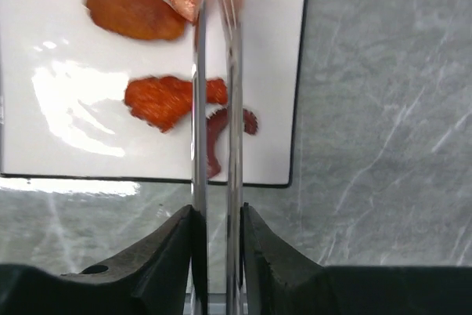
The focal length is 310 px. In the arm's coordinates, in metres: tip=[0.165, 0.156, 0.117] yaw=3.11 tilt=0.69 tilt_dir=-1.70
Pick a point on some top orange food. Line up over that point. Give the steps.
Top orange food: at (131, 12)
Where the gripper would land: (212, 179)
Gap right in the picture: about -0.054 m
Gap up in the picture: about 0.115 m
Picture right, in the arm's axes = (cos(yaw), sin(yaw)) = (cos(3.11), sin(3.11)) = (-1.000, 0.032)
Picture up, in the arm's axes = (-sin(yaw), cos(yaw)) = (-0.032, -1.000)
Move = gap right * picture right + gap up * picture up = -0.054 * (-1.000, 0.032) + 0.115 * (-0.032, -1.000) = (0.050, -0.117) m
New position = tip + move = (0.165, 0.156) + (0.050, -0.117) = (0.215, 0.039) m
Distance to move = sqrt(0.050^2 + (-0.117)^2) = 0.127 m
Lined up before the move (within 0.02 m)? 0.127 >= 0.02, so no
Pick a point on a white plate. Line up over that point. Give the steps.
White plate: at (67, 69)
Where the gripper would land: (212, 179)
Gap right in the picture: about -0.102 m
Gap up in the picture: about 0.079 m
Picture right, in the arm's axes = (cos(yaw), sin(yaw)) = (cos(3.11), sin(3.11)) = (-1.000, 0.032)
Picture up, in the arm's axes = (-sin(yaw), cos(yaw)) = (-0.032, -1.000)
Move = gap right * picture right + gap up * picture up = -0.102 * (-1.000, 0.032) + 0.079 * (-0.032, -1.000) = (0.099, -0.082) m
New position = tip + move = (0.165, 0.156) + (0.099, -0.082) = (0.264, 0.074) m
Distance to move = sqrt(0.099^2 + (-0.082)^2) = 0.129 m
Lined up before the move (within 0.02 m)? 0.129 >= 0.02, so no
